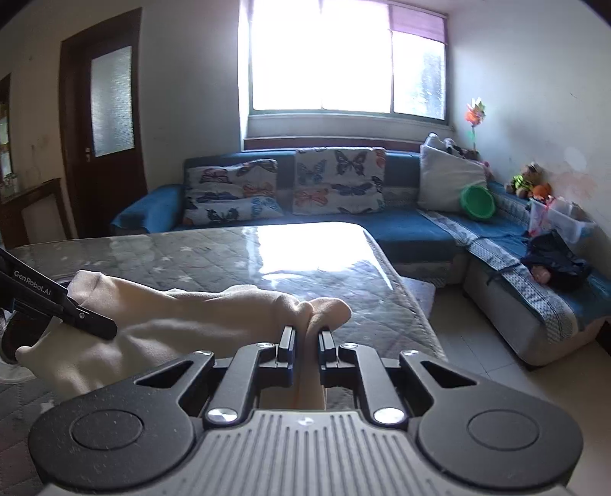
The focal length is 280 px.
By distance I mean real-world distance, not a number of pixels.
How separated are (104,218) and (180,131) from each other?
113.8 centimetres

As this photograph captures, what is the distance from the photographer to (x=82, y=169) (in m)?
1.878

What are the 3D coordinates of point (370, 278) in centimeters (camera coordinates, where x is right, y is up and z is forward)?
(10.2, -2.0, 43.6)

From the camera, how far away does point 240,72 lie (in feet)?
5.494

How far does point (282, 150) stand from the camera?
1882 millimetres

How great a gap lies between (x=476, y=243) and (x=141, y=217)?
1.752 m

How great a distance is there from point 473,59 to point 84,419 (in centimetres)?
312.2

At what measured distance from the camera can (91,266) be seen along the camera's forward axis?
472 mm

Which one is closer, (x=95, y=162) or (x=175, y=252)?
(x=175, y=252)

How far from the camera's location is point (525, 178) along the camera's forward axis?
5.010 ft

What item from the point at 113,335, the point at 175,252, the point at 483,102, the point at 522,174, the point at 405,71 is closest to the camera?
the point at 113,335

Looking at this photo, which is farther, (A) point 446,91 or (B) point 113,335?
(A) point 446,91

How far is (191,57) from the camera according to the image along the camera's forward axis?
1.482 meters

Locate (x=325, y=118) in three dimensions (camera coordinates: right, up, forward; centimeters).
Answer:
(19.1, 135.3, 235.8)

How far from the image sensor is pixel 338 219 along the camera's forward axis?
1654 millimetres

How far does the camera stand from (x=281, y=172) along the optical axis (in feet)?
5.870

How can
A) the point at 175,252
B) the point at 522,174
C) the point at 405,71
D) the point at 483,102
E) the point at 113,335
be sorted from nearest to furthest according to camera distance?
the point at 113,335, the point at 175,252, the point at 522,174, the point at 483,102, the point at 405,71

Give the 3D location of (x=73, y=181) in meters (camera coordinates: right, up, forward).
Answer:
(-2.049, 0.742, 1.795)

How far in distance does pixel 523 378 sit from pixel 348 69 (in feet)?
9.236

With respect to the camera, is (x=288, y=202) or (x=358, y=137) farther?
(x=358, y=137)

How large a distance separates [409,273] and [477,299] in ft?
1.396

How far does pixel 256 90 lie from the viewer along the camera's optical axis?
2.277 m

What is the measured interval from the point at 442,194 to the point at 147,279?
1.897 m
